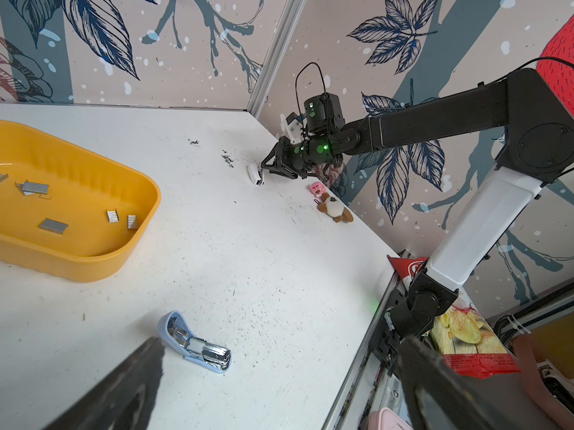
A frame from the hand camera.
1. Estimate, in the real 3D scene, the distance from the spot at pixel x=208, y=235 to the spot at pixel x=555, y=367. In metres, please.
0.930 metres
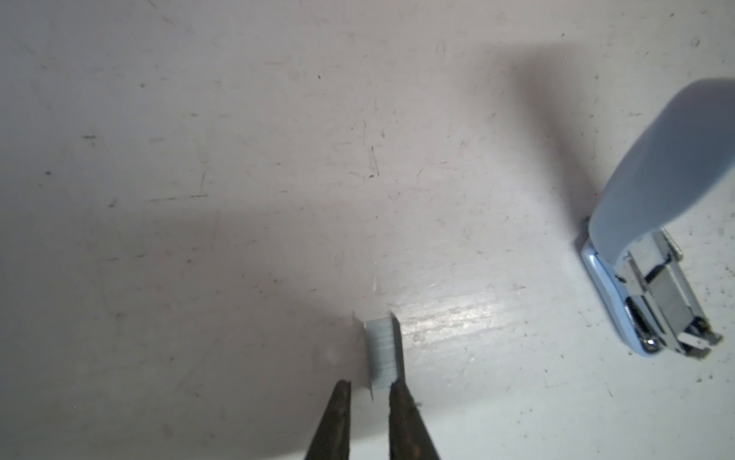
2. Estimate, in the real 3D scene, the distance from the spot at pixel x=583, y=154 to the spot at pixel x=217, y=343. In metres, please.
0.144 metres
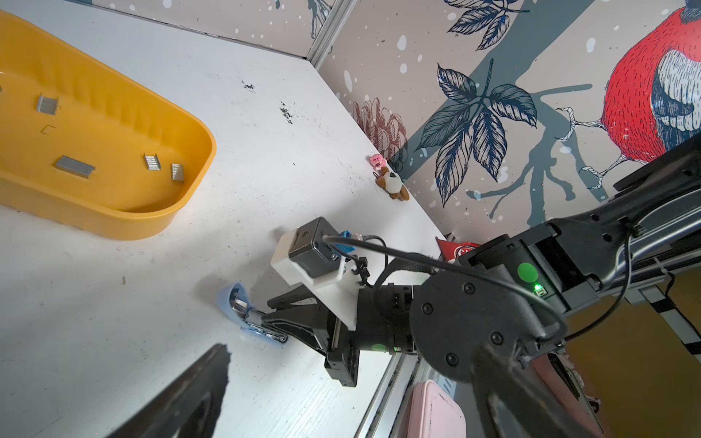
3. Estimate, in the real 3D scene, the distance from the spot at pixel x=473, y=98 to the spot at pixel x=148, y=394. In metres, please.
0.786 metres
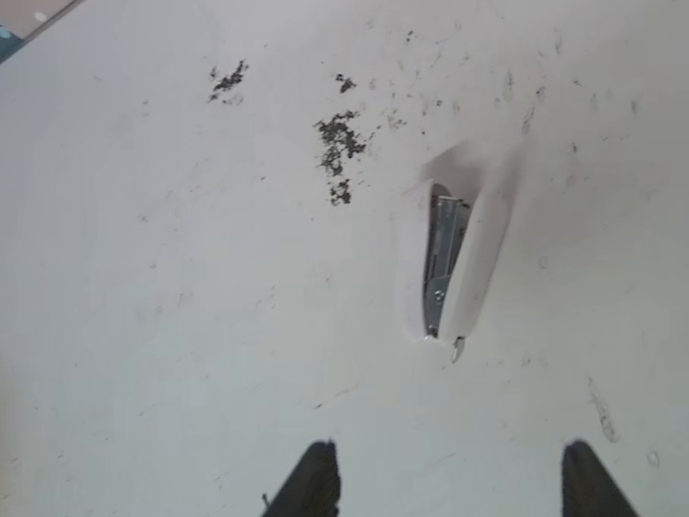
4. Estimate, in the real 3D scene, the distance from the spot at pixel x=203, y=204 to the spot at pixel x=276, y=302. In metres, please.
0.073 metres
